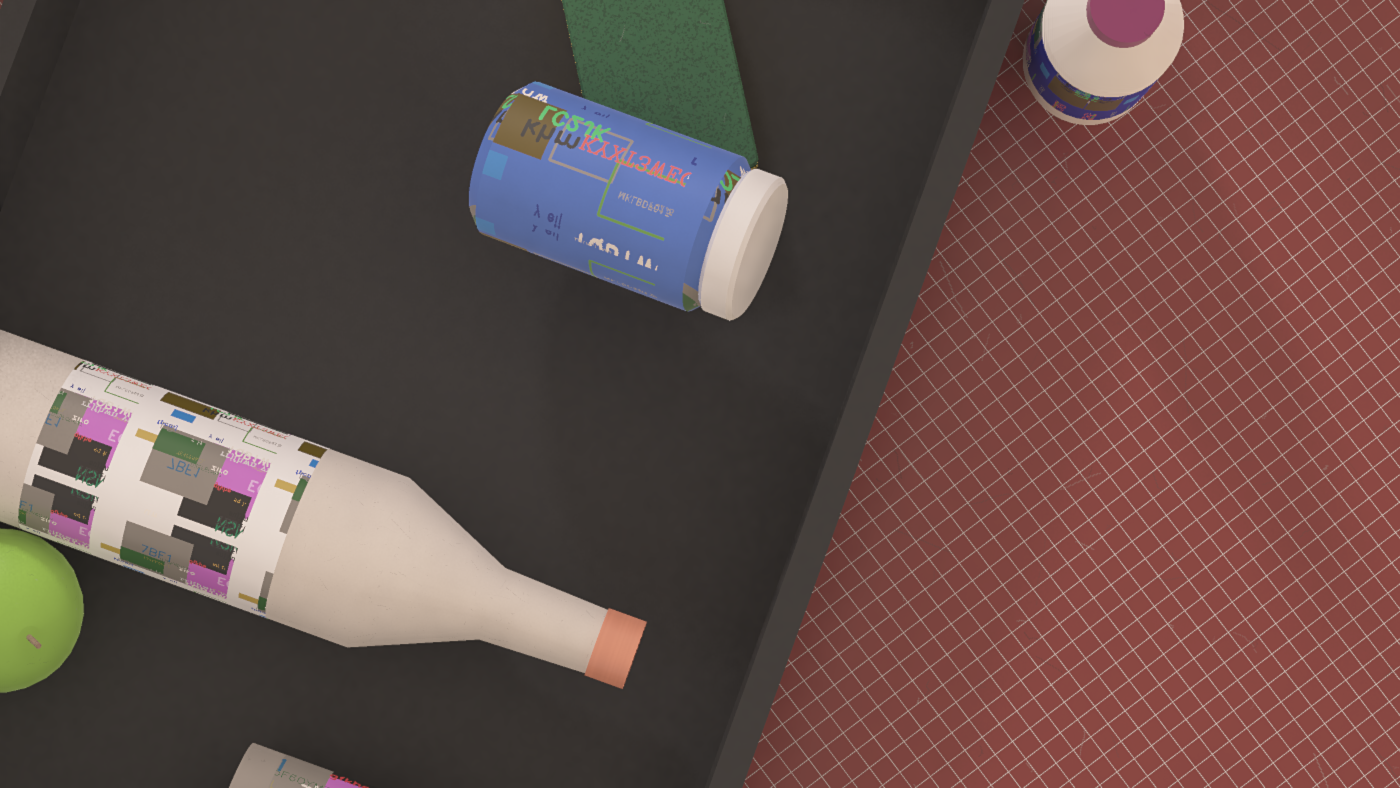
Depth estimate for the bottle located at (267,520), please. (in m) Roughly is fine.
Around 1.4 meters
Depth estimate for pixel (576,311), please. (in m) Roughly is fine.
Around 1.4 meters
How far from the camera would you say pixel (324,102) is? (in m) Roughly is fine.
Around 1.4 meters
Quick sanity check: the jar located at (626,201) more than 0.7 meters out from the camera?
Yes
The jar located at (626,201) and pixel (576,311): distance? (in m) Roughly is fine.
Around 0.1 meters
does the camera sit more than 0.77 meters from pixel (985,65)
Yes
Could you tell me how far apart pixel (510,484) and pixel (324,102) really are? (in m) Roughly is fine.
Around 0.2 meters
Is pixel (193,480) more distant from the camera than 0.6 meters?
Yes
